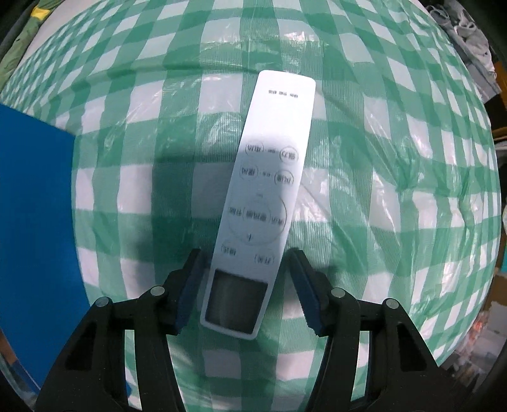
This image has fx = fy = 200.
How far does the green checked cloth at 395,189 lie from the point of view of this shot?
9 cm
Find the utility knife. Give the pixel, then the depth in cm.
not found
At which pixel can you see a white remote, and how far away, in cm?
262,202, 10 cm
